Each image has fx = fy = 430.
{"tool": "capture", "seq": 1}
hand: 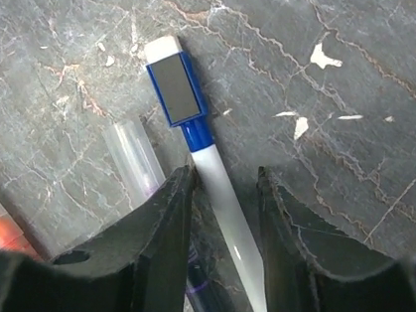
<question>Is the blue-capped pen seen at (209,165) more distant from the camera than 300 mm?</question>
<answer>no</answer>
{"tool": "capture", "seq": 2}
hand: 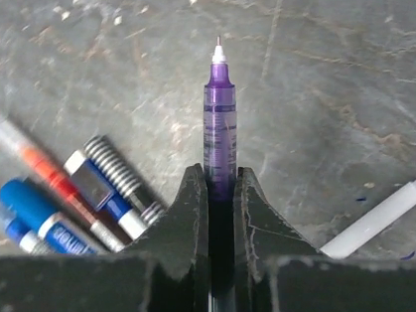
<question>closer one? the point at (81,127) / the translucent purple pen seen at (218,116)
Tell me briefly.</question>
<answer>The translucent purple pen seen at (218,116) is closest.</answer>
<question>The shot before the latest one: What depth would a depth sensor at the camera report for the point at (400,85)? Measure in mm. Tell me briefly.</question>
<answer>The point at (400,85) sits about 141 mm away.</answer>
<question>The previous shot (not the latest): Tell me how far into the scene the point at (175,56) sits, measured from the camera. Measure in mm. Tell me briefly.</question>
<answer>Roughly 144 mm from the viewpoint.</answer>
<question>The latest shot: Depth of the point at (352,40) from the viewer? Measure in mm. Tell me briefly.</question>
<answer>I'd estimate 186 mm.</answer>
